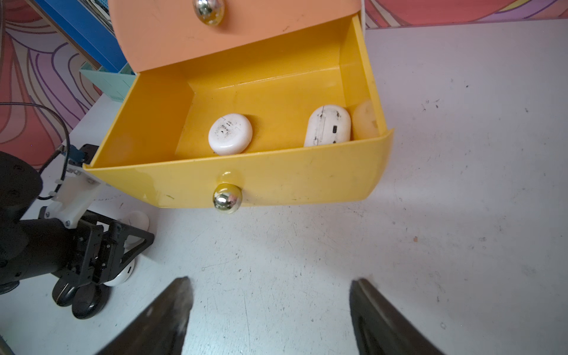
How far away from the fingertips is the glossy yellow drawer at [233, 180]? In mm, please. 80 mm, roughly.
